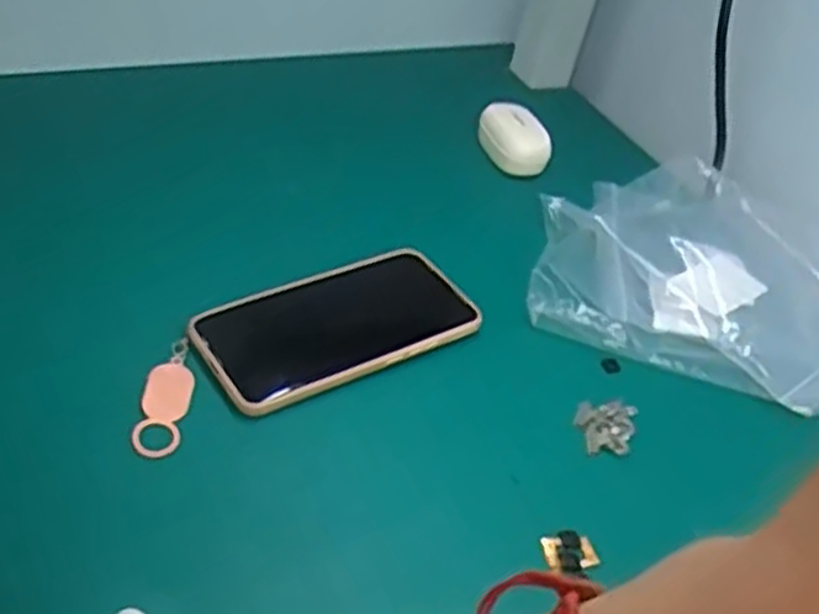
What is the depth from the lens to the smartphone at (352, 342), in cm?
51.4
